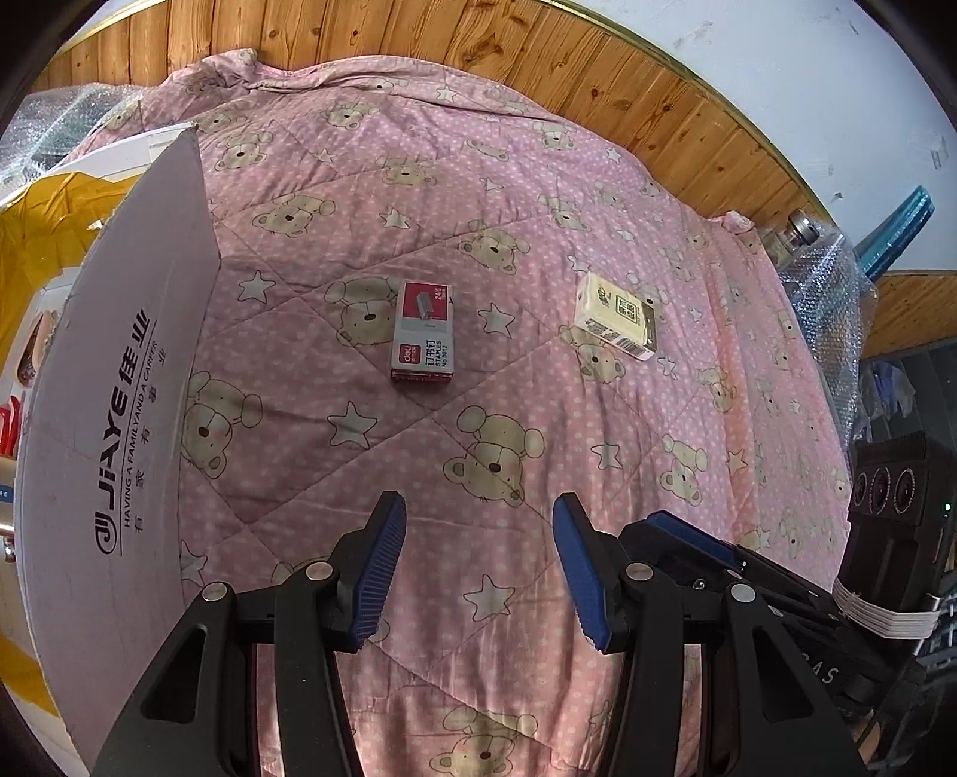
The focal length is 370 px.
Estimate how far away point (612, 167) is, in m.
0.43
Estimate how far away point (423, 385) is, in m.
0.23
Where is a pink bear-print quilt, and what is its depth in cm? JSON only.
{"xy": [353, 176], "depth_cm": 28.4}
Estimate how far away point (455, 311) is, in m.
0.26
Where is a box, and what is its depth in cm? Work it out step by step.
Location: (423, 354)
Endpoints: (394, 330), (452, 333)
Size in pixels = √((452 - 394)² + (333 - 330)²) = 58 px
True size ≈ 3.6 cm
Distance from the camera = focal length × true size / size in pixels = 370 × 3.6 / 58 = 23.0 cm
